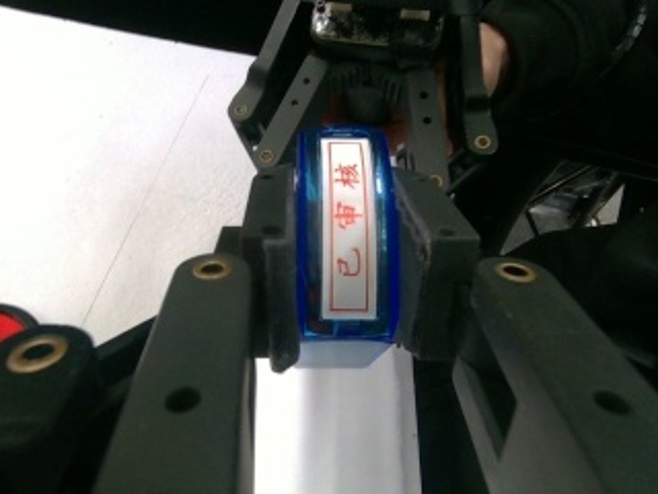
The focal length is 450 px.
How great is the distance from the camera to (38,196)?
309 mm

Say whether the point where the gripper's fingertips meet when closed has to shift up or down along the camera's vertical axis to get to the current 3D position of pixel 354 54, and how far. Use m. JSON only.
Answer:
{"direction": "up", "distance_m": 0.069}

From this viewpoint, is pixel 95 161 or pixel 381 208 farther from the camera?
pixel 95 161

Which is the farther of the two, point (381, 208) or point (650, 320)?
point (650, 320)

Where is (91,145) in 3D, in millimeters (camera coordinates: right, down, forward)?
(-194, -83, 355)

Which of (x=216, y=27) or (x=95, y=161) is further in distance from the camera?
(x=216, y=27)

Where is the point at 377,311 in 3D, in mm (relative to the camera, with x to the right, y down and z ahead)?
(10, 13, 93)

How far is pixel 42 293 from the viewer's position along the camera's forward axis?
0.854 ft

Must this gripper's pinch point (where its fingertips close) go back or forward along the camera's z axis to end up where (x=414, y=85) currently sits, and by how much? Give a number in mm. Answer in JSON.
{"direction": "forward", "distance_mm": 57}

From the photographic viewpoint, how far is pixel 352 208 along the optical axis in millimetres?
93

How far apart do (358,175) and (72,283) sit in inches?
9.54

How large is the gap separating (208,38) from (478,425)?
0.578 m

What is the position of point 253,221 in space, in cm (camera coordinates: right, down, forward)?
(-1.4, -0.5, 8.5)

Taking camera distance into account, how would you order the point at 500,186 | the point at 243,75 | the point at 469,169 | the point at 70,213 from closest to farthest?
the point at 469,169 → the point at 70,213 → the point at 500,186 → the point at 243,75

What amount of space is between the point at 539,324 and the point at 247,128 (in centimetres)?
13.4

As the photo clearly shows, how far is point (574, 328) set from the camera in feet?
0.207

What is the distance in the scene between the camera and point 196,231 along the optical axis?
1.039ft

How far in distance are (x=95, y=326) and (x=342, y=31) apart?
20.8cm

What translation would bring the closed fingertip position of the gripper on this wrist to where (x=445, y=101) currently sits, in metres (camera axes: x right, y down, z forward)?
(0.045, -0.052, 0.067)

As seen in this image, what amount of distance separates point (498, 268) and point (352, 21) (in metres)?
0.130

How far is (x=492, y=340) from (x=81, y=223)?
306 mm

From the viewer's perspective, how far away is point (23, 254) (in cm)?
27.6

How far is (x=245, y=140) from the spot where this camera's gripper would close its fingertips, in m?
0.082

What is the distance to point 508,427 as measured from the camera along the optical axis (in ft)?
0.225

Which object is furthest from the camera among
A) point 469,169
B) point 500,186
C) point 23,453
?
point 500,186

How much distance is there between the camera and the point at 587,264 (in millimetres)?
326

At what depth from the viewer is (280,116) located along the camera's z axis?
0.540 feet
